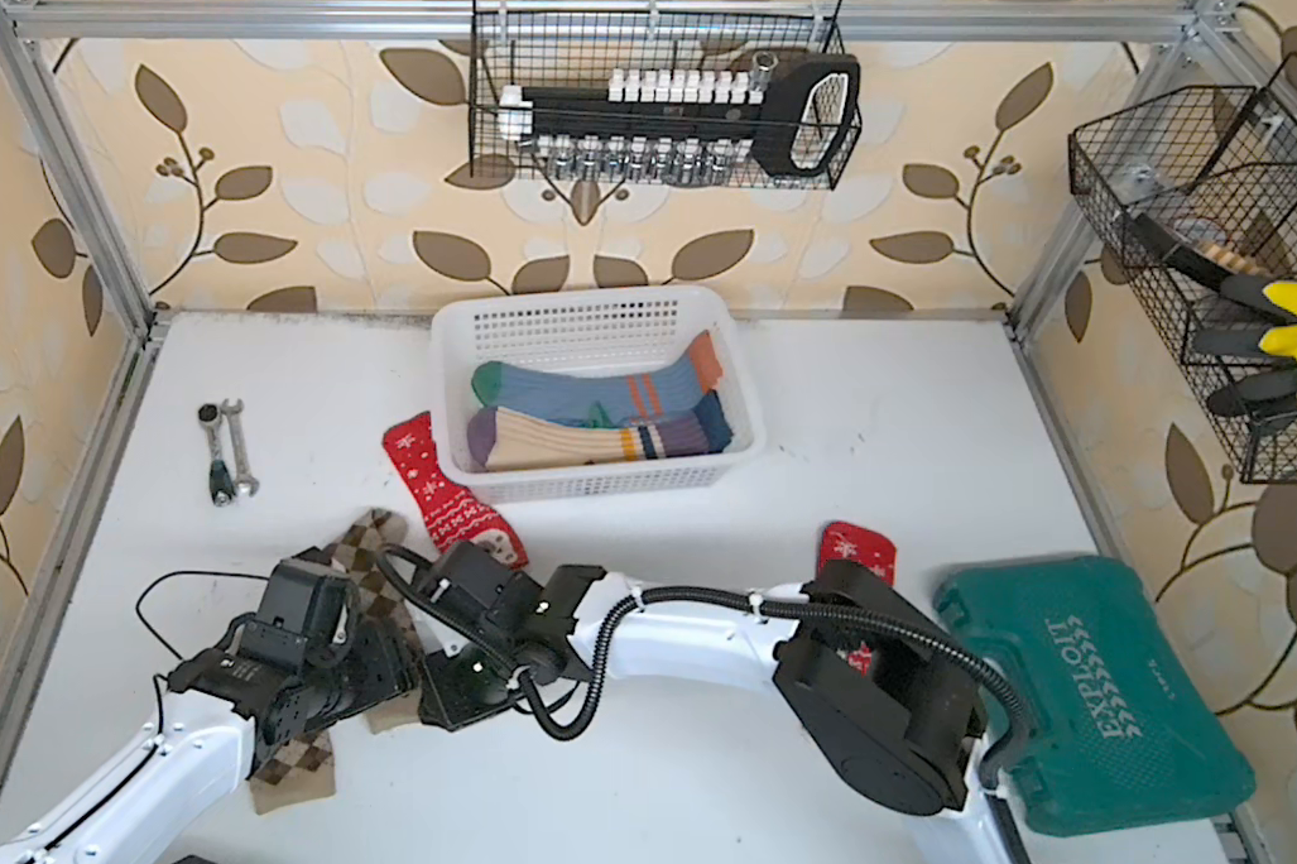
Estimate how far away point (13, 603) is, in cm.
100.3
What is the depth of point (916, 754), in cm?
51.2
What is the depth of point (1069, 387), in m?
1.20
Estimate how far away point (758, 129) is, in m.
0.86
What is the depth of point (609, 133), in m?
0.87
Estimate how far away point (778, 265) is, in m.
1.20
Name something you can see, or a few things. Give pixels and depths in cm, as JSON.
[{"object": "blue striped sock", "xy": [696, 369], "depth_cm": 109.5}, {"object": "black socket set holder", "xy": [802, 110], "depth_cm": 85.1}, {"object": "green handled ratchet wrench", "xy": [224, 488], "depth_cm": 104.3}, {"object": "silver wrench", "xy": [231, 411], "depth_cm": 113.3}, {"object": "white plastic basket", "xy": [537, 394], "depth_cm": 112.9}, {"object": "black tool in basket", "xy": [1272, 387], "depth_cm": 64.6}]
